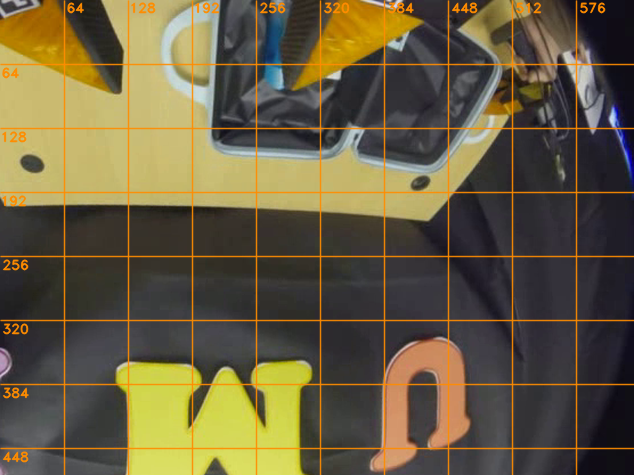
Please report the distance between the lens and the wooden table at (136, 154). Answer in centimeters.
In camera coordinates, the wooden table at (136, 154) has a depth of 61 cm.
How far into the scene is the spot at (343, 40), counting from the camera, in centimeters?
The spot at (343, 40) has a depth from the camera of 11 cm.
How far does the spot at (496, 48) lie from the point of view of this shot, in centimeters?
From the look of it, the spot at (496, 48) is 49 cm from the camera.
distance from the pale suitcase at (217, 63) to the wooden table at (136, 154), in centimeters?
The actual distance between the pale suitcase at (217, 63) and the wooden table at (136, 154) is close to 30 cm.
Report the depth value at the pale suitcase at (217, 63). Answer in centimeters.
The distance between the lens and the pale suitcase at (217, 63) is 41 cm.
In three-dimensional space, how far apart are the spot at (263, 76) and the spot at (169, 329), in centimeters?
Taking depth into account, the spot at (263, 76) and the spot at (169, 329) are 52 cm apart.
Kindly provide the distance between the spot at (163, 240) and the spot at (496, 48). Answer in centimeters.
Measured in 3D, the distance from the spot at (163, 240) to the spot at (496, 48) is 77 cm.
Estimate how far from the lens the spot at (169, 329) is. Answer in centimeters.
The camera is separated from the spot at (169, 329) by 63 cm.
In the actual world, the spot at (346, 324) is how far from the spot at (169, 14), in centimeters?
distance from the spot at (346, 324) to the spot at (169, 14) is roughly 70 cm
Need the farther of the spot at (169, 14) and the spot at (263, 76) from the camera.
Of the spot at (169, 14) and the spot at (263, 76), the one sitting further away is the spot at (263, 76).
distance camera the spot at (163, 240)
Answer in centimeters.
The z-distance from the camera to the spot at (163, 240) is 73 cm.
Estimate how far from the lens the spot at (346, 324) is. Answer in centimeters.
The depth of the spot at (346, 324) is 76 cm.
